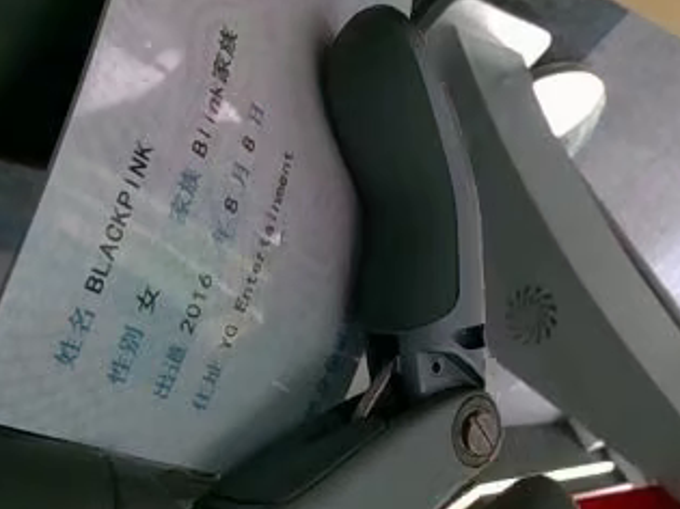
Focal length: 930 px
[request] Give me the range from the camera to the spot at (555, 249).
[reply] 1.37 m.
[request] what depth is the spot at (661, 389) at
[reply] 1.23 m.
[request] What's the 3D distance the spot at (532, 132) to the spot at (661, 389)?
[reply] 0.50 m.
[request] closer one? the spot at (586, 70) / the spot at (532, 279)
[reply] The spot at (532, 279).
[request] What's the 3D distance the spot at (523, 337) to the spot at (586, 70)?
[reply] 0.72 m.
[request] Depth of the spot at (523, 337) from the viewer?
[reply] 1.40 m.
